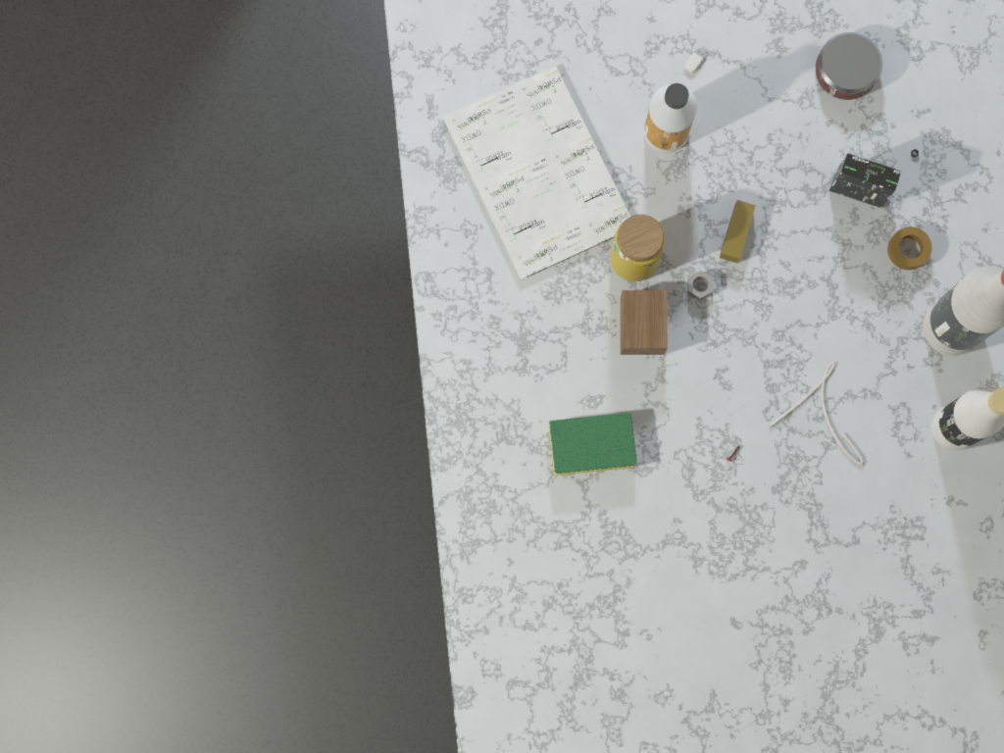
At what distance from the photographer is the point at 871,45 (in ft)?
7.68

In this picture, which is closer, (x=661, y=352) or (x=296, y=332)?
(x=661, y=352)

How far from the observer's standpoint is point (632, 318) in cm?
226.6

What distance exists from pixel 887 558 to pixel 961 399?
23.9cm

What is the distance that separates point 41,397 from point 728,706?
53.94 inches

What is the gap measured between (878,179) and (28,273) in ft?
4.96

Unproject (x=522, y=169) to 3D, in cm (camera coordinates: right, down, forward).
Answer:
(2.7, -27.4, 234.0)

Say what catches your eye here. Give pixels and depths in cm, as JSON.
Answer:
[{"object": "bottle", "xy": [670, 118], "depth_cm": 223.6}]

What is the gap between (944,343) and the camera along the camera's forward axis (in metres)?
2.26

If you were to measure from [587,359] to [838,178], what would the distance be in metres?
0.40

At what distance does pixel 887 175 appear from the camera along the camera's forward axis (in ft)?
7.40

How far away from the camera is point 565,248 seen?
232.2 cm

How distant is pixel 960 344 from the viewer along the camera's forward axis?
2.24 metres

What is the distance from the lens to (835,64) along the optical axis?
2338mm

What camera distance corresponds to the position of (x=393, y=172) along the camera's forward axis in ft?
10.07

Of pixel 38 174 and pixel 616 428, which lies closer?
pixel 616 428

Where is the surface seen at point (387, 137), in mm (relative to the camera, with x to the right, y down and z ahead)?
(-199, -415, 3079)
